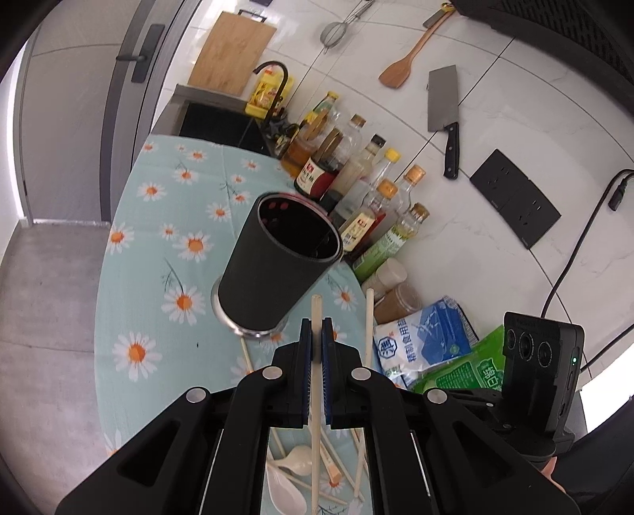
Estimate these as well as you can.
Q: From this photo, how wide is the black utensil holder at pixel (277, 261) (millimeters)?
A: 95 mm
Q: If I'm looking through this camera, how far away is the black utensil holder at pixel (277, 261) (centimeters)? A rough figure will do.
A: 23 cm
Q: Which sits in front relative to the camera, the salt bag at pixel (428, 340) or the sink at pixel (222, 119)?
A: the salt bag
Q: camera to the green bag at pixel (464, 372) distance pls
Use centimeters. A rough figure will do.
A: 33 cm
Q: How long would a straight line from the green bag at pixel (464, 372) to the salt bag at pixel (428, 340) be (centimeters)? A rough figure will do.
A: 9 cm
